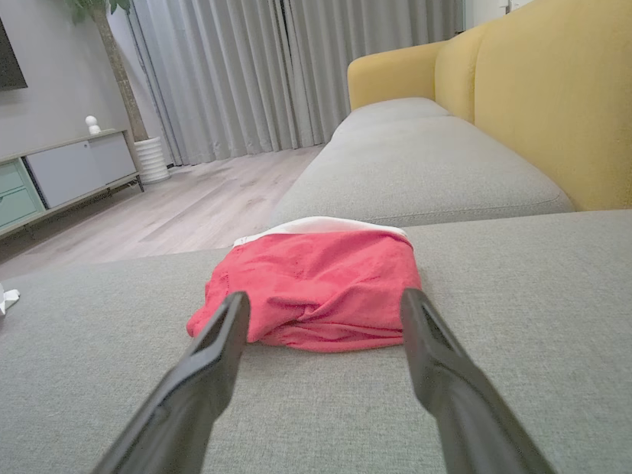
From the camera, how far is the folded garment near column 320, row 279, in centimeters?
Depth: 30.6cm.
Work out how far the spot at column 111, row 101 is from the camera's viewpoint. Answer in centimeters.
Depth: 333.8cm.
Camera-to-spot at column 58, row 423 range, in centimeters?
24.8cm, roughly.
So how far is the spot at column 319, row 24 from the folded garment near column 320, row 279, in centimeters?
approx 366.3cm
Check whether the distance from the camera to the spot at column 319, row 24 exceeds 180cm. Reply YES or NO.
YES
